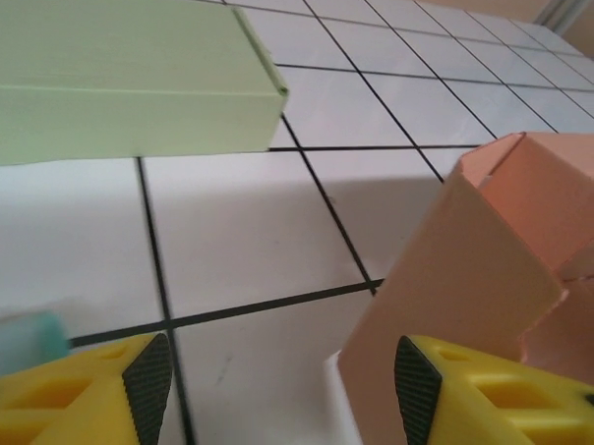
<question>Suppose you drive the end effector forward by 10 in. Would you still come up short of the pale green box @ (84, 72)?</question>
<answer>no</answer>
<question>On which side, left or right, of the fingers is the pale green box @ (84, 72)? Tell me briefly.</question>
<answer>My answer: left.</answer>
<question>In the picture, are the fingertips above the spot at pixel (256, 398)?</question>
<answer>Yes.</answer>
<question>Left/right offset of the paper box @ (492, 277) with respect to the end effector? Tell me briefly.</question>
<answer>Roughly 2.0 in right for the paper box @ (492, 277).</answer>
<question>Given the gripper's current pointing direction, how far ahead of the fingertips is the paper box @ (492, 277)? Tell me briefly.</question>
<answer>Approximately 0.3 in.</answer>
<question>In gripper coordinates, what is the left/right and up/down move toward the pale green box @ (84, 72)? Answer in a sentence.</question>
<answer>To line the gripper up with the pale green box @ (84, 72) in its own frame, it should move 3.6 in left and 2.0 in up.</answer>
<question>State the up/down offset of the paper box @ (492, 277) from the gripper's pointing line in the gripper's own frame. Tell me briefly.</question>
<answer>Target offset 0.7 in up.</answer>
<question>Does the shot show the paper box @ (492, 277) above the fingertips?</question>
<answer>Yes.</answer>
